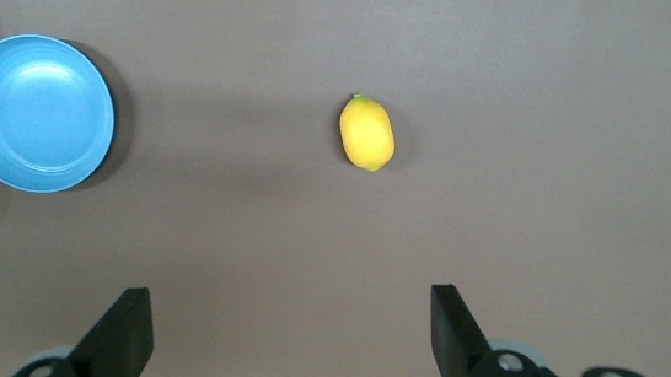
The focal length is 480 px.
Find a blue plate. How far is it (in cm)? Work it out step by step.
Position in the image: (35, 104)
Edge pixels: (36, 34), (36, 192)
Span in the image = 192 - 34 = 158 px
Actual span ≈ 19.6 cm
Depth = focal length × actual span / span in the image = 480 × 19.6 / 158 = 59.5 cm
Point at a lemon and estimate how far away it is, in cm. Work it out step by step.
Position in the image: (365, 129)
Edge pixels: (358, 93), (374, 171)
Span in the image = √((374 - 358)² + (171 - 93)²) = 80 px
Actual span ≈ 9.3 cm
Depth = focal length × actual span / span in the image = 480 × 9.3 / 80 = 55.8 cm
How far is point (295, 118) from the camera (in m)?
0.592
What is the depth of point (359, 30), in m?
0.574
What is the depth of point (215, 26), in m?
0.582
